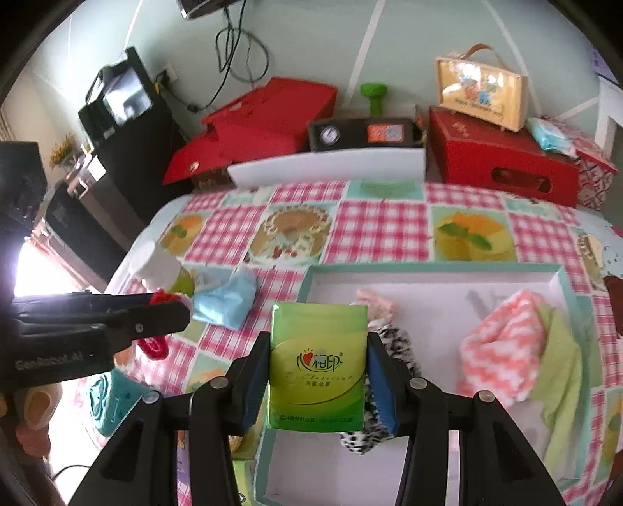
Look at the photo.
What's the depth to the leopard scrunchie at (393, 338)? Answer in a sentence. Its depth is about 15.7cm.
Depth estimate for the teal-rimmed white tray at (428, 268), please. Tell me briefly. Roughly 21.3cm from the viewpoint.
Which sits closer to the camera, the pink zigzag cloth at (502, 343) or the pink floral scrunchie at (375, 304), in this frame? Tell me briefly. Going with the pink zigzag cloth.
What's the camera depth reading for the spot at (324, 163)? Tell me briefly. 40.0cm or so.
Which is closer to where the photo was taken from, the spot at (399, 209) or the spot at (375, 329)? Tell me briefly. the spot at (375, 329)
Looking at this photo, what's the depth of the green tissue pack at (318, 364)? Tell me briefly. Looks like 10.2cm.
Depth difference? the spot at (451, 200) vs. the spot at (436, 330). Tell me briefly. Looks like 8.9cm.
